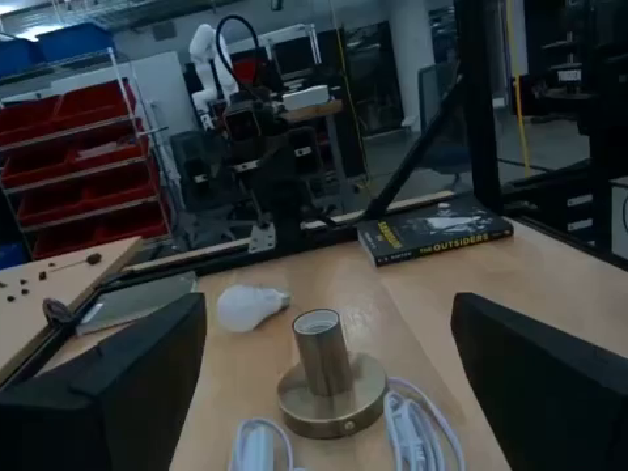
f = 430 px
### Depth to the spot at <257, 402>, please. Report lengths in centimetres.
About 40.0 cm.

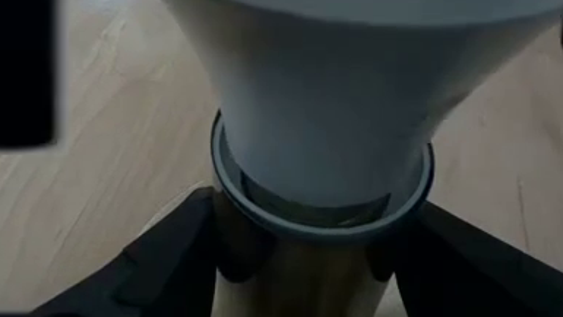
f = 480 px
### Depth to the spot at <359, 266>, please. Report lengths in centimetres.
About 8.9 cm.

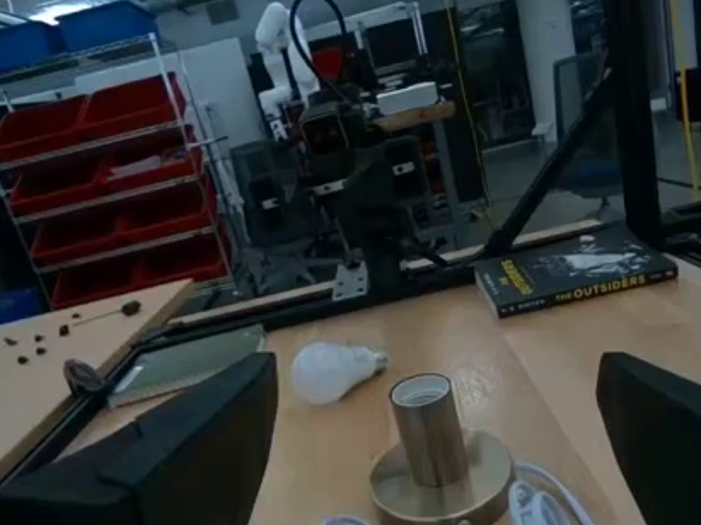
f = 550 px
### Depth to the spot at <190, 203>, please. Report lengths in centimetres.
About 382.8 cm.

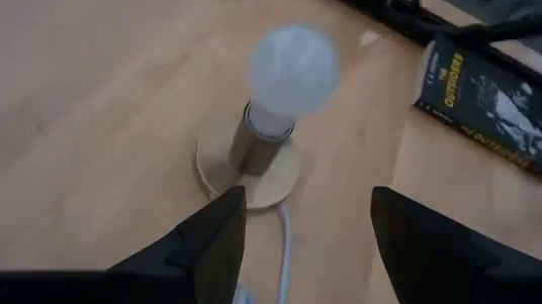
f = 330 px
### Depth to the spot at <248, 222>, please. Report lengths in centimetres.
About 28.1 cm.

